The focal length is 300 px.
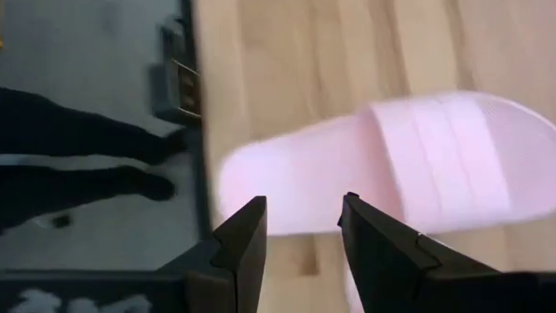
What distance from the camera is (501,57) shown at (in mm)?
230

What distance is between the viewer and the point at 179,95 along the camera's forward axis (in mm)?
246

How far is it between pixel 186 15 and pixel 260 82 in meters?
0.110

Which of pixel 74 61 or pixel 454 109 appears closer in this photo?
pixel 454 109

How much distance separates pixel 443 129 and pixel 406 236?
0.149 metres

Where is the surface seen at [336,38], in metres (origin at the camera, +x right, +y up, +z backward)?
(0.051, 0.103, -0.263)

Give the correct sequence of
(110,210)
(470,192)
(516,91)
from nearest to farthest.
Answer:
(470,192) < (516,91) < (110,210)

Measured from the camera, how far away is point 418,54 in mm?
245

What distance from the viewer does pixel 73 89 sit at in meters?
1.320

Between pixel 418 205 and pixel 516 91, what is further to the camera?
pixel 516 91

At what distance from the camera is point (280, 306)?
257 mm

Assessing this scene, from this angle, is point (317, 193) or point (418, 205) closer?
point (418, 205)

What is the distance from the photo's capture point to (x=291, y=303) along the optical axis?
10.04 inches

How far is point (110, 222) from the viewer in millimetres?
1226

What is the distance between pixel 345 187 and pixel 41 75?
1680 millimetres

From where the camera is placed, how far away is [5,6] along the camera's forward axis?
147.5 cm

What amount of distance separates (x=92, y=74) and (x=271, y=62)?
1334 mm

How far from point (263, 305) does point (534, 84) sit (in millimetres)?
277

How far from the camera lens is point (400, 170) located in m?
0.192

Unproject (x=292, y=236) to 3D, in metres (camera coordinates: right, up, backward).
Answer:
(0.013, -0.069, -0.259)

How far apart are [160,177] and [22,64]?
3.135 ft

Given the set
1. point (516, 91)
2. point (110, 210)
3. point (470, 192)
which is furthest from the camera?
point (110, 210)

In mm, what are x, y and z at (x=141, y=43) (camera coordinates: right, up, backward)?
(-578, 477, -1252)
